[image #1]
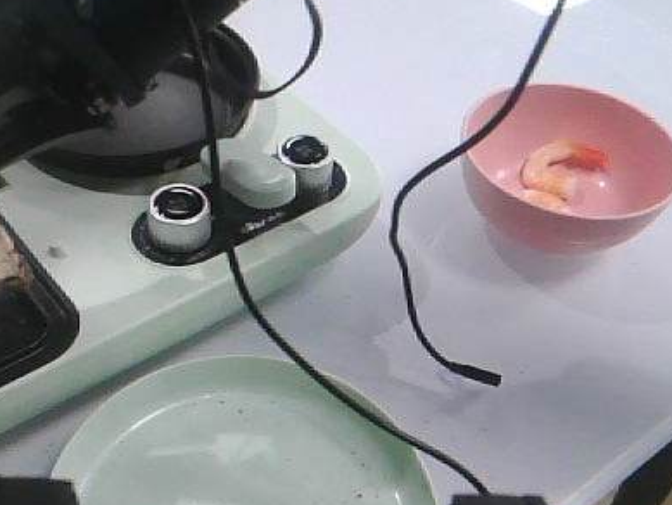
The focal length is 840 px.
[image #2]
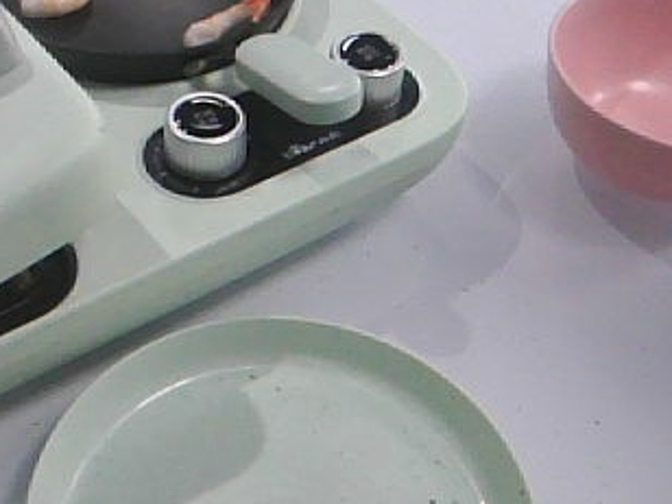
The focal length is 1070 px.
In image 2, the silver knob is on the left.
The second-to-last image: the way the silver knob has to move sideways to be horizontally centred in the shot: right.
